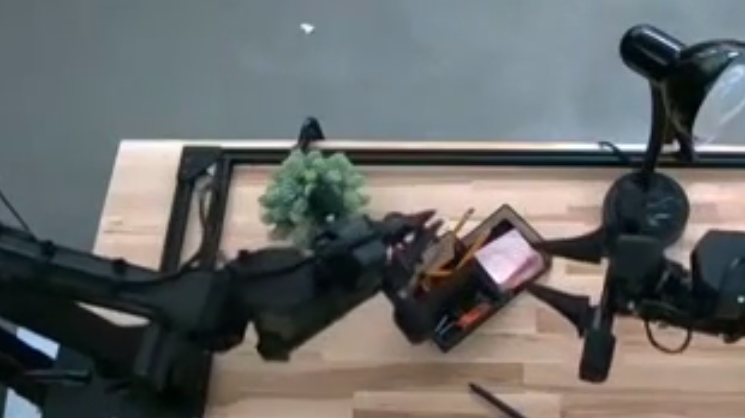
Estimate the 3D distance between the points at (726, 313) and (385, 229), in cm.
33.8
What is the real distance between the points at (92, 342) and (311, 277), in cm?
29.4
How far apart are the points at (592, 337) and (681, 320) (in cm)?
8.8
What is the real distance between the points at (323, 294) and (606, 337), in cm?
27.1
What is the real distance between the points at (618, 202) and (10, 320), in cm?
61.8
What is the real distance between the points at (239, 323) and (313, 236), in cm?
10.4
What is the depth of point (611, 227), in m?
0.733
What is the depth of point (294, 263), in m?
0.663
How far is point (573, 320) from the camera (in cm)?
74.4
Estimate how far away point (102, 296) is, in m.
0.690
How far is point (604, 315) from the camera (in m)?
0.721
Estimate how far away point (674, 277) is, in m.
0.703
